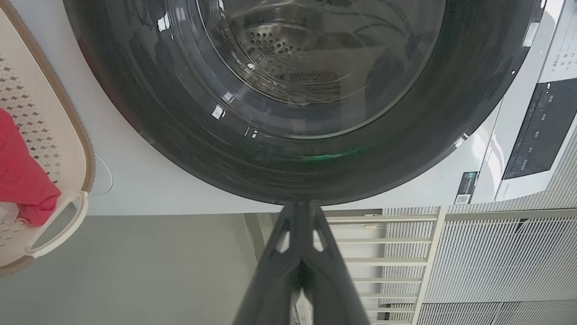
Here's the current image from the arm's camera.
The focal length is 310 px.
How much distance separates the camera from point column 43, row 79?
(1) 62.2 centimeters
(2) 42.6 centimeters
(2) 42.6 centimeters
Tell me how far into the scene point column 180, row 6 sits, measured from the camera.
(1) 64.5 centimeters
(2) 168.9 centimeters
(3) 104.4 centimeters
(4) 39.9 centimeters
(4) 39.9 centimeters
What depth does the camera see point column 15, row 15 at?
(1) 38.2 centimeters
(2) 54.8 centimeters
(1) 38.2 centimeters
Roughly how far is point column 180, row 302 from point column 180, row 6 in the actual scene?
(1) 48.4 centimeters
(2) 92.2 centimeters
(2) 92.2 centimeters
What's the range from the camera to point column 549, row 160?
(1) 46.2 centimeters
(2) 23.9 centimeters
(1) 46.2 centimeters
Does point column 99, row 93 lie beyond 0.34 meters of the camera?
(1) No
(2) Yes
(2) Yes
